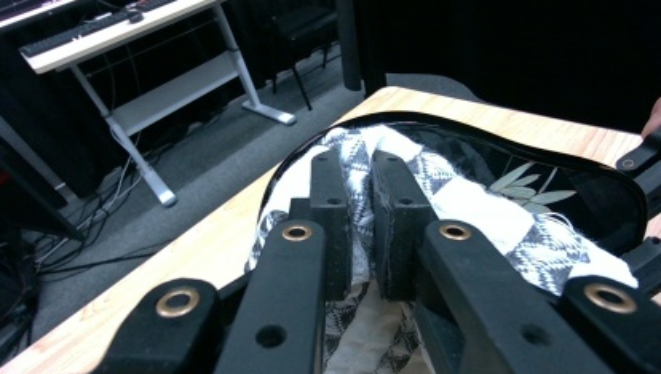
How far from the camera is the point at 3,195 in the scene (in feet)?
4.858

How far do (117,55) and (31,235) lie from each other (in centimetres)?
99.9

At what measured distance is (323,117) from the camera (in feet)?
6.467

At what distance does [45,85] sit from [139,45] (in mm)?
462

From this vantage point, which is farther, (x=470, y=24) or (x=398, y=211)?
(x=470, y=24)

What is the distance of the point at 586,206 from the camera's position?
136 millimetres

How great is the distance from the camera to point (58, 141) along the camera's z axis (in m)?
1.723

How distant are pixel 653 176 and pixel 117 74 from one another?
2.040 metres

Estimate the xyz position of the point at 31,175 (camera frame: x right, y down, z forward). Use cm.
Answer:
(-151.1, -6.0, 173.2)

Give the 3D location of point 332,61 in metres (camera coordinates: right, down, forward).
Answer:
(0.018, -0.930, 2.576)

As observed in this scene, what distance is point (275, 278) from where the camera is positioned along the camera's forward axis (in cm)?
6.1

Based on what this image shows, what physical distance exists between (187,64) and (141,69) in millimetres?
252

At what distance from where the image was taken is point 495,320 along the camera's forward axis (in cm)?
5.1

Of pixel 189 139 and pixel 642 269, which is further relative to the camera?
pixel 189 139

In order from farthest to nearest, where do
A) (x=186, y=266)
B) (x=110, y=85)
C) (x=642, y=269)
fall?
(x=110, y=85)
(x=186, y=266)
(x=642, y=269)

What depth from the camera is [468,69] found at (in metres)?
1.267

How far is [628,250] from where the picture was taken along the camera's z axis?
0.151m
